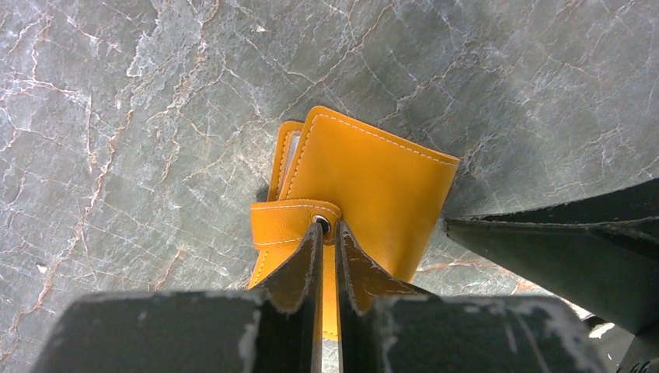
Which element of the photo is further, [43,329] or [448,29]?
[43,329]

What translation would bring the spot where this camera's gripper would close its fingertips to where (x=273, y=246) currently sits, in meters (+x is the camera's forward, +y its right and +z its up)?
(0.003, -0.026, -0.008)

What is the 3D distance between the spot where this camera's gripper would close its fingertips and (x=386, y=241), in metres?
0.026

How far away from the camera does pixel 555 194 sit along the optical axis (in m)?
0.162

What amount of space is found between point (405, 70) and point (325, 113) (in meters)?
0.040

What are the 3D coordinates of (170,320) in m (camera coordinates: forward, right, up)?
(0.032, -0.016, -0.013)

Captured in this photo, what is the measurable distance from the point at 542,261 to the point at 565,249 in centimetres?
1.5

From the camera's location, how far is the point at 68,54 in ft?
0.465

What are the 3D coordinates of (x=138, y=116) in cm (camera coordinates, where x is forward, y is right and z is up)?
(15.0, -8.8, 3.2)

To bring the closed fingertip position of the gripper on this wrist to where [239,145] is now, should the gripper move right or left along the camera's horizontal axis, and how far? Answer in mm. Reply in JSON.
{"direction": "left", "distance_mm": 42}

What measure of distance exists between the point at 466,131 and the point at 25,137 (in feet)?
0.665

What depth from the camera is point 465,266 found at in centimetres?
17.6

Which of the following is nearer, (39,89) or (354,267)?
(354,267)

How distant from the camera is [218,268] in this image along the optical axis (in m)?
0.176

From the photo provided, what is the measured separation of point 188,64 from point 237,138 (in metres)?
0.037

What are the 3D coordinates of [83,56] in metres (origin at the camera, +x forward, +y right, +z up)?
(0.142, -0.107, 0.056)

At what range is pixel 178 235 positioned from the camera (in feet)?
0.557

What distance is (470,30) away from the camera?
5.45 inches

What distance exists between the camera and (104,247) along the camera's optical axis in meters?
0.172

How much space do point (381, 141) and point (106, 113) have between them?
0.405ft

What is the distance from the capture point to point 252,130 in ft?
0.500

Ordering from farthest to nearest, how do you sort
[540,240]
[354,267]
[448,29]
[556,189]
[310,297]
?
[556,189]
[448,29]
[540,240]
[354,267]
[310,297]

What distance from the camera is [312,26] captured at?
0.138m

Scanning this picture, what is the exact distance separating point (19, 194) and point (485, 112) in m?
0.225

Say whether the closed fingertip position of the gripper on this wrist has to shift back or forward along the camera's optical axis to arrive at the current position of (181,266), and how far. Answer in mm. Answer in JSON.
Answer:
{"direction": "forward", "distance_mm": 27}

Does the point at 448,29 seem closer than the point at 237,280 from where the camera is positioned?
Yes

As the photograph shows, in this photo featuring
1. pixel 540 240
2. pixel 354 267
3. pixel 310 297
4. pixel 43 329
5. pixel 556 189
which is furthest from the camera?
pixel 43 329
